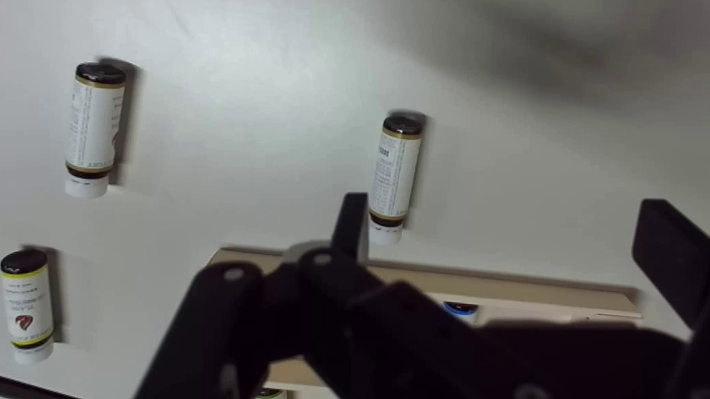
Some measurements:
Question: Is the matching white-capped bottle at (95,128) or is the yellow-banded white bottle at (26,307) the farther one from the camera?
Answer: The yellow-banded white bottle

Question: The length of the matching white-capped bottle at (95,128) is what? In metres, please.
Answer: 0.080 m

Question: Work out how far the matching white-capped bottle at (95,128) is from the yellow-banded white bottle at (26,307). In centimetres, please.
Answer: 14.0 cm

